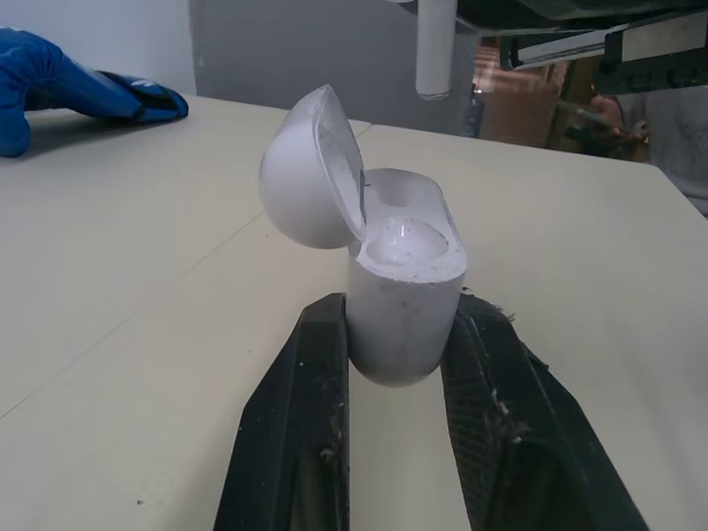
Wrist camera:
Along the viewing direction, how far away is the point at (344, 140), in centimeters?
around 8.4 centimeters
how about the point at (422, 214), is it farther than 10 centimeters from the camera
no
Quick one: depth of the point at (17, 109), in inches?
around 15.0 inches
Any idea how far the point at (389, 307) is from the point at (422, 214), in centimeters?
around 2.0 centimeters
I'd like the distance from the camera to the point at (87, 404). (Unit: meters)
around 0.188 meters
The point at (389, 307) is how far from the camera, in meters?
around 0.073 meters
